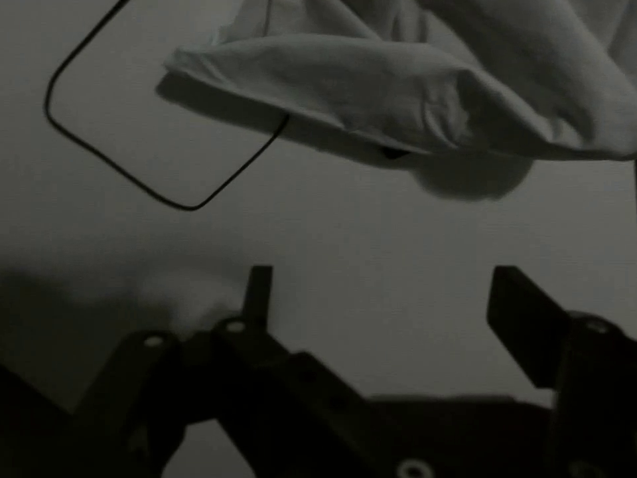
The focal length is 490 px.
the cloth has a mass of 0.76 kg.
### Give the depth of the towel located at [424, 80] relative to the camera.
41.1 cm

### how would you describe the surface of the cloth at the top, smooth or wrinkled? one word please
wrinkled

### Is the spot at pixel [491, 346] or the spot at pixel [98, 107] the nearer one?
The spot at pixel [98, 107]

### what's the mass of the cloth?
0.76 kg

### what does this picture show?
a dim view of a dark open gripper over a pale surface, with some light-coloured fabric and a thin dark cord near the top.

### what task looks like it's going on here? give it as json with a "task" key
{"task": "reaching toward a piece of cloth with a gripper"}

